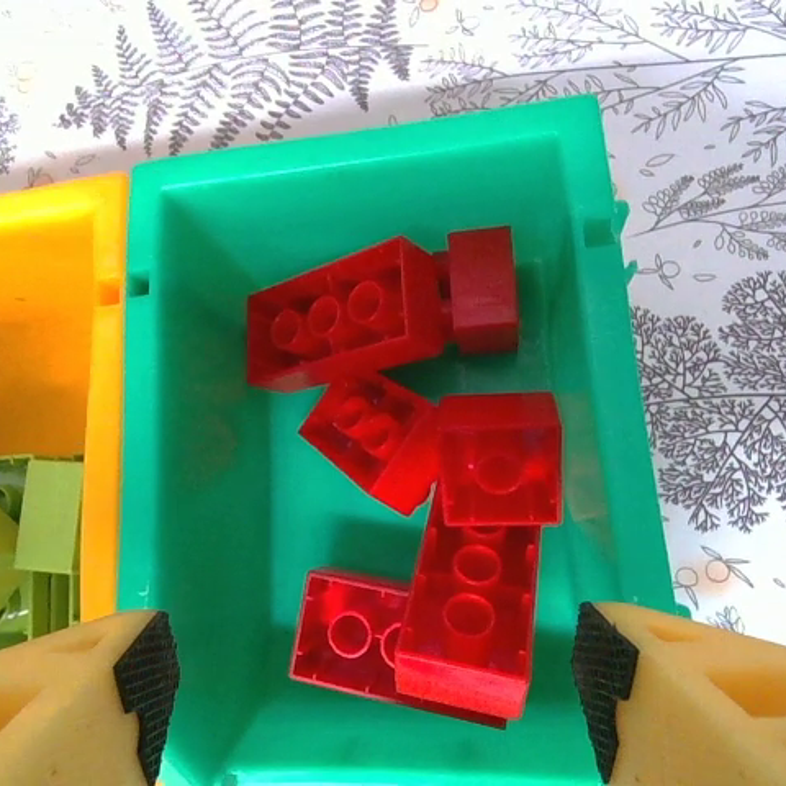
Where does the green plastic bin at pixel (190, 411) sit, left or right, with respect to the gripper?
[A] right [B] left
[B] left
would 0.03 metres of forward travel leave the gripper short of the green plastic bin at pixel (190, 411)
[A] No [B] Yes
[B] Yes
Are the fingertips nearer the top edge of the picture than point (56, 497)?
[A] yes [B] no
[B] no
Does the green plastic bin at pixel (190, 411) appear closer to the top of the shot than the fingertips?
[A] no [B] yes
[B] yes
